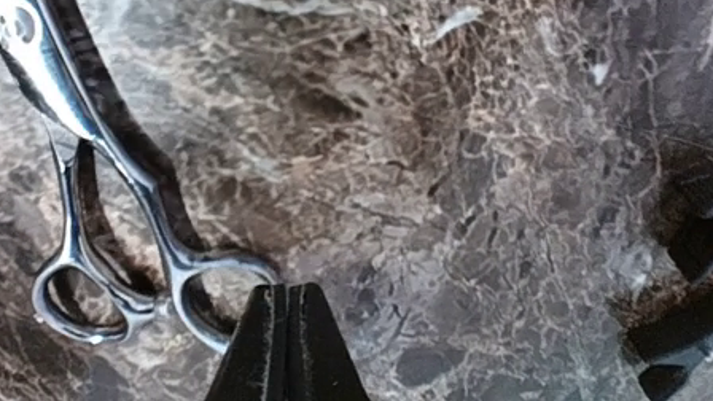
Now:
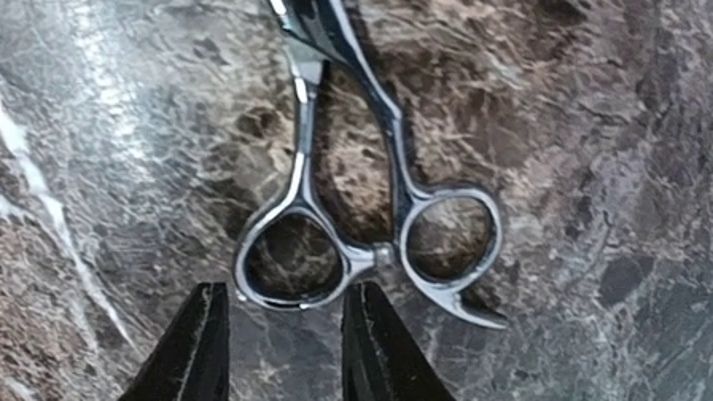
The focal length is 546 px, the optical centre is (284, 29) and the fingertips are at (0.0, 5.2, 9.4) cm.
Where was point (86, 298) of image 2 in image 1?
out of view
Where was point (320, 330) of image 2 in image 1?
[111, 358]
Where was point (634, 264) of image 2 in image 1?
[438, 354]
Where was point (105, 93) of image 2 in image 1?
out of view
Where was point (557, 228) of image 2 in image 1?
[337, 312]
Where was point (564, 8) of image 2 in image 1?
[330, 104]
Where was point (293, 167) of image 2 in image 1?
[65, 223]
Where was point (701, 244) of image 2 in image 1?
[527, 342]
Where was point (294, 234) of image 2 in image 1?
[72, 278]
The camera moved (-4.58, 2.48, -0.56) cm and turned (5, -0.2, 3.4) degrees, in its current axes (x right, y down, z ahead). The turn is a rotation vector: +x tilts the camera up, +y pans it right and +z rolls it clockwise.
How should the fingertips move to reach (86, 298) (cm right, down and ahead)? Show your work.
In image 1: out of view, so can't triangulate
Depth by eye ≈ 11.3 cm
Right of the camera ≈ -4.7 cm
Down from the camera ≈ 6.4 cm
From the fingertips = (right, down, depth) − fingertips = (-4.7, 6.4, 11.3) − (0.0, 5.2, 9.4) = (-4.7, 1.2, 1.9) cm
Between the fingers? no
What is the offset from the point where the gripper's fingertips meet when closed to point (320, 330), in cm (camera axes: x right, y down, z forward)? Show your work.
In image 1: (111, 358)
Lens distortion: too large to triangulate
Depth by eye ≈ 11.2 cm
Right of the camera ≈ 0.8 cm
Down from the camera ≈ 6.9 cm
From the fingertips = (right, down, depth) − fingertips = (0.8, 6.9, 11.2) − (0.0, 5.2, 9.4) = (0.8, 1.7, 1.8) cm
Between the fingers? no
